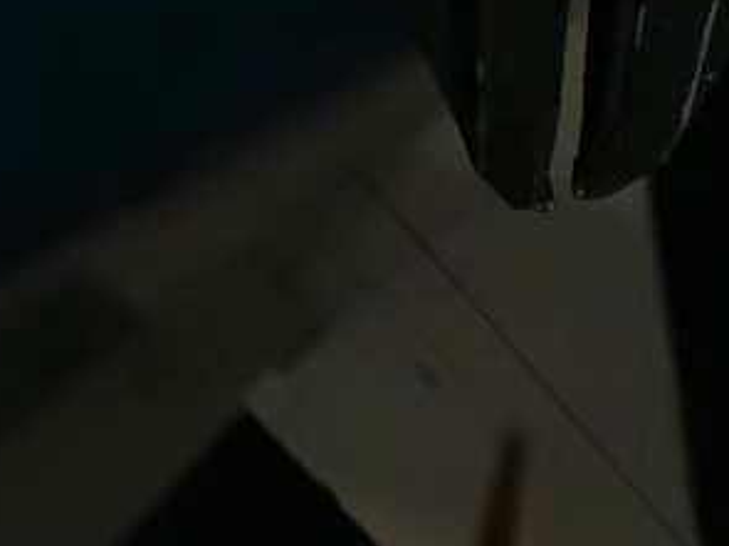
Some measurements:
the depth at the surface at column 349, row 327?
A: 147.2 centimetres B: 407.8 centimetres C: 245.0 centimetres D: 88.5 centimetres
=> D
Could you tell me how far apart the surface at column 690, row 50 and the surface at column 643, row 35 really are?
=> 0.5 centimetres.
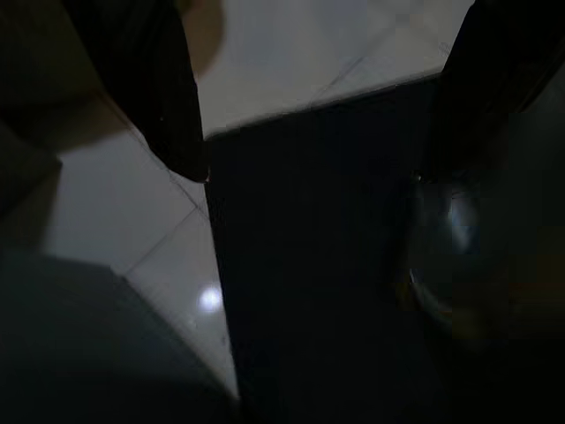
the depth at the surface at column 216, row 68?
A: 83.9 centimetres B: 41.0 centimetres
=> A
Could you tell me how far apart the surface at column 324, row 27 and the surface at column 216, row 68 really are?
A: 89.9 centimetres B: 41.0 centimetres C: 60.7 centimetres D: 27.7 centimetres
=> D
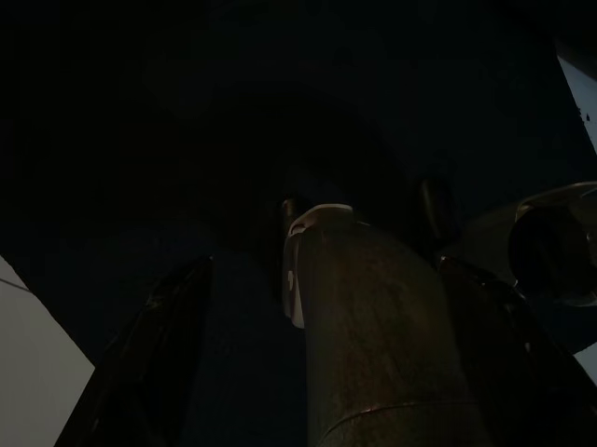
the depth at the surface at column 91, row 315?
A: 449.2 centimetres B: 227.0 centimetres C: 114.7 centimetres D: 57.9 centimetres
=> D
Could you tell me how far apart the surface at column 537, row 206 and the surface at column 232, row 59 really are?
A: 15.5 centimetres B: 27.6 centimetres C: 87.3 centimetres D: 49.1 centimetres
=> D
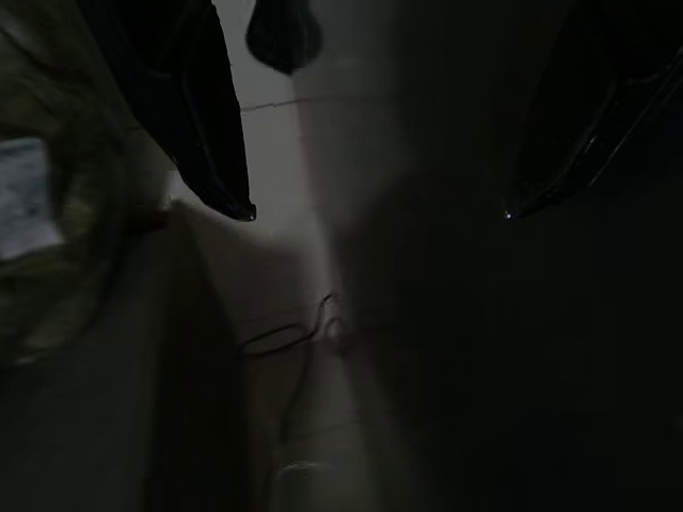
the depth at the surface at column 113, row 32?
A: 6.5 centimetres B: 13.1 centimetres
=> A
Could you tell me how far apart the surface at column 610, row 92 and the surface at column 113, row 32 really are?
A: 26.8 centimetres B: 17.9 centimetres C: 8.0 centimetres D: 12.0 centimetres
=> C
